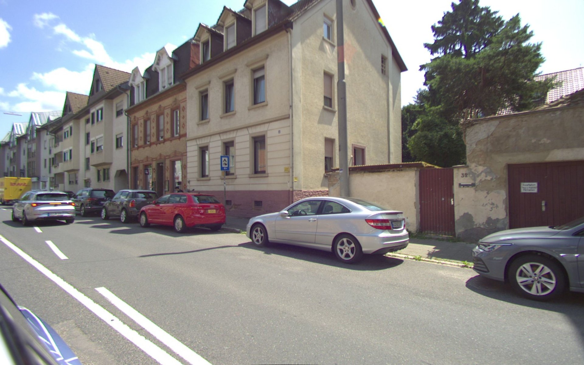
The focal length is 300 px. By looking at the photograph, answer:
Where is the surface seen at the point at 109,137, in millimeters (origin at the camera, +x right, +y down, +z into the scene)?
(-16430, -3956, 27949)

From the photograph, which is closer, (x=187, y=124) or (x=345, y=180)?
(x=345, y=180)

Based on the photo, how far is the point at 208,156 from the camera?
56.3ft

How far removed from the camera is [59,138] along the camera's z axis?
44.3 m

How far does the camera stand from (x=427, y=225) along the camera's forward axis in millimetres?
9362

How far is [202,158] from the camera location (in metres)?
18.0

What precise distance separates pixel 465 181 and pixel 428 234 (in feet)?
6.40

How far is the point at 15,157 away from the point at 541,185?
7346cm

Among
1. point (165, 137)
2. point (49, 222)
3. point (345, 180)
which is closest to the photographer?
point (345, 180)

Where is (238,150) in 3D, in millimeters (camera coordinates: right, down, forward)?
(-2450, -1541, 15291)

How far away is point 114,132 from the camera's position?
27.8 m

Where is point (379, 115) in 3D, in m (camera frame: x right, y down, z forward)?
(5.87, -4.09, 19.38)

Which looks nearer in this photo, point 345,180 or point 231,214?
point 345,180

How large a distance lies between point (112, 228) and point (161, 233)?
317 centimetres

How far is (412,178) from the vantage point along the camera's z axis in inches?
368

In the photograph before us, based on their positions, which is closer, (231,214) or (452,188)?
(452,188)

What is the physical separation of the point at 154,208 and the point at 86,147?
2898cm

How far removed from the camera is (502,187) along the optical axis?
782 centimetres

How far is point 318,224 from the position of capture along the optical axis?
6.88 m

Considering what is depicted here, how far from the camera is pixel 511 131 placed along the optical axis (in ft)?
25.3

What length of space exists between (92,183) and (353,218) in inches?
1325

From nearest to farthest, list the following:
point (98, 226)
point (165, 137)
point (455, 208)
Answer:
point (455, 208) < point (98, 226) < point (165, 137)

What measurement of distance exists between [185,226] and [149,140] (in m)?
14.6
